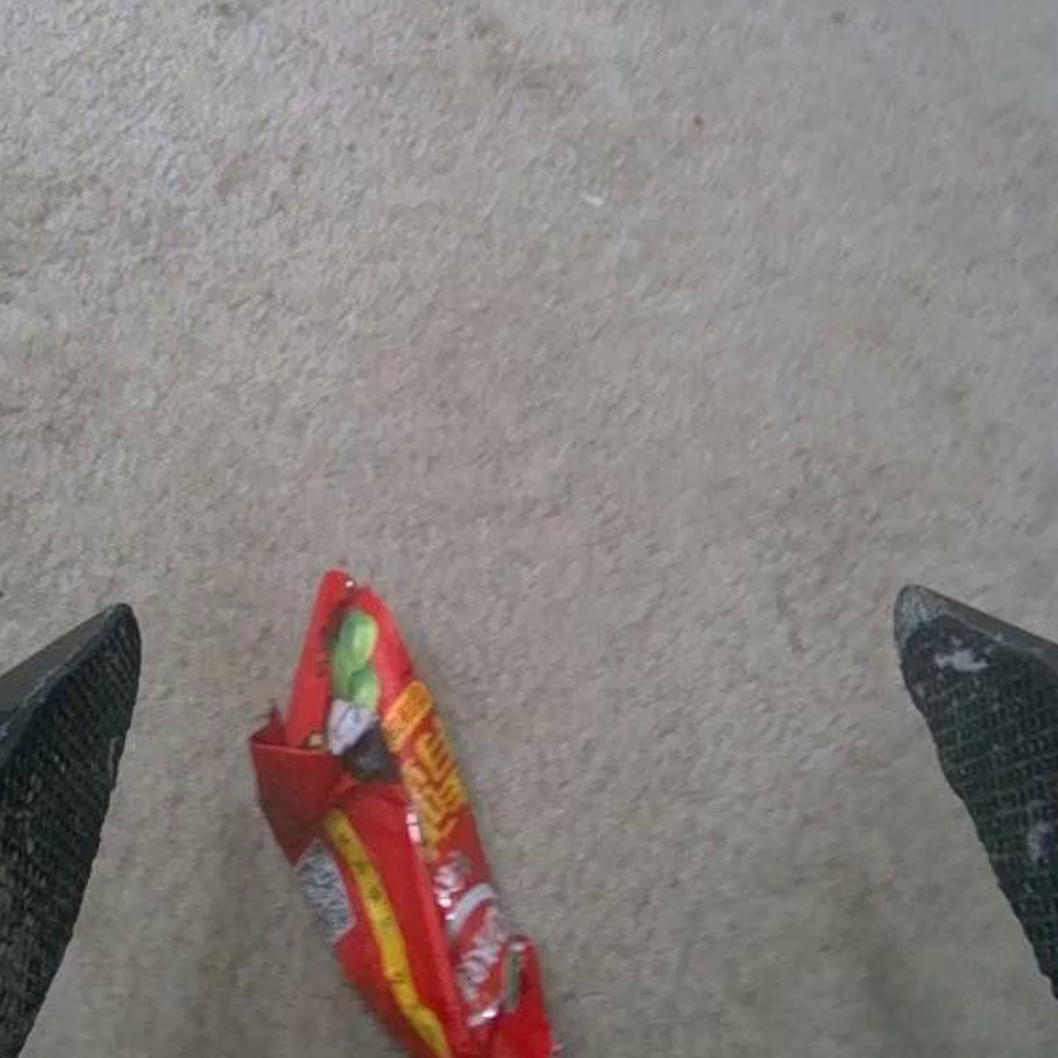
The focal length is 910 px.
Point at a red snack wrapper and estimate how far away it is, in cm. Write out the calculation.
Position in the image: (357, 776)
Endpoints: (313, 902), (477, 834)
Apparent span = √((477 - 313)² + (902 - 834)²) = 178 px
Real span ≈ 3.0 cm
Depth = focal length · real span / apparent span = 910 · 3.0 / 178 = 15.3 cm
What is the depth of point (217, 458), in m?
0.20
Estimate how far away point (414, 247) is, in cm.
23.1
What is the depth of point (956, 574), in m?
0.21
